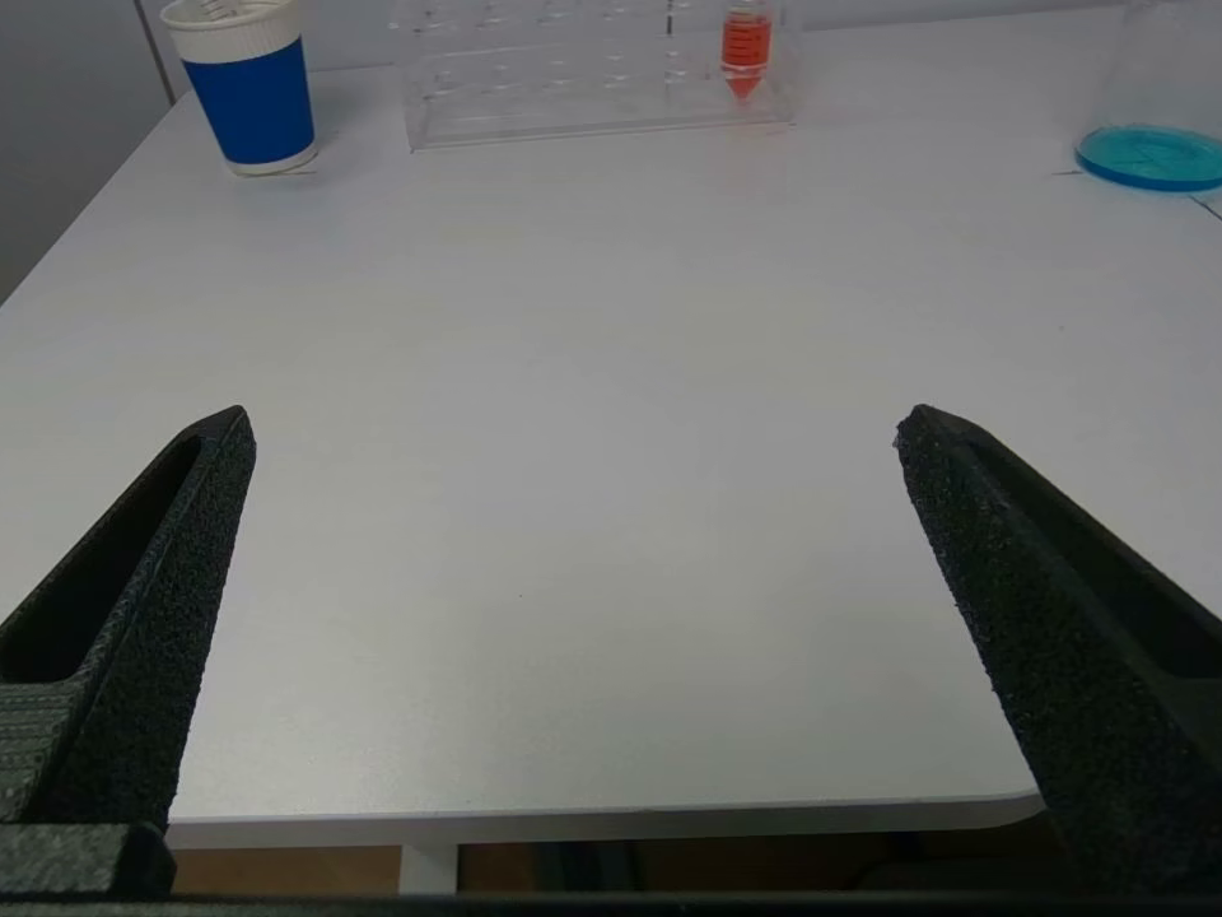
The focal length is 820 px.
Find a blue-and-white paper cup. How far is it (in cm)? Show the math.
Position in the image: (255, 83)
Opposite edges: (193, 91), (307, 76)
Apparent span = sqrt((307 - 193)^2 + (91 - 76)^2) = 115 px
True span ≈ 6.8 cm
Distance from the camera = focal length * true span / apparent span = 820 * 6.8 / 115 = 48.5 cm
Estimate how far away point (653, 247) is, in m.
0.41
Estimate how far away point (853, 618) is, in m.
0.24
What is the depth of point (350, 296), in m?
0.40
